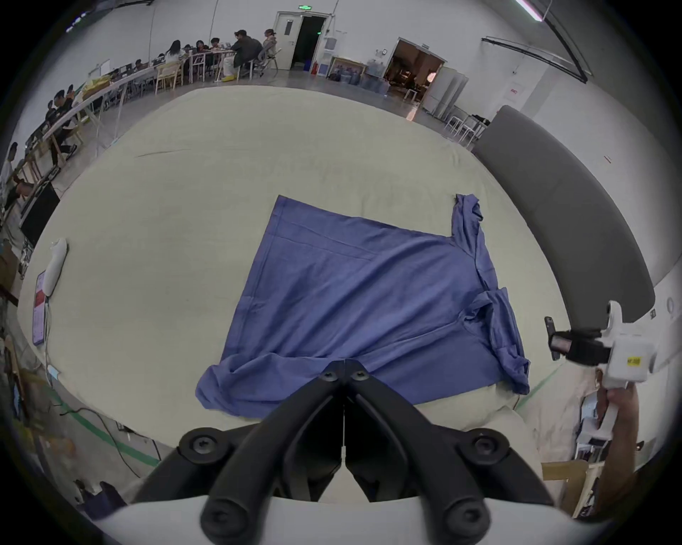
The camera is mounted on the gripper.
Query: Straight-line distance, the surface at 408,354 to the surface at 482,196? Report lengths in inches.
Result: 30.4 inches
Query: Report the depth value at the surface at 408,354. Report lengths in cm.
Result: 25.2 centimetres
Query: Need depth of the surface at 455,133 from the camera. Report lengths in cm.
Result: 411.6 centimetres
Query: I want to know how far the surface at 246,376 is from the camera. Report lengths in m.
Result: 0.185 metres
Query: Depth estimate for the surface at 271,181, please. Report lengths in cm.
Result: 35.6 centimetres
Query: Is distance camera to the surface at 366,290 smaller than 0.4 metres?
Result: Yes
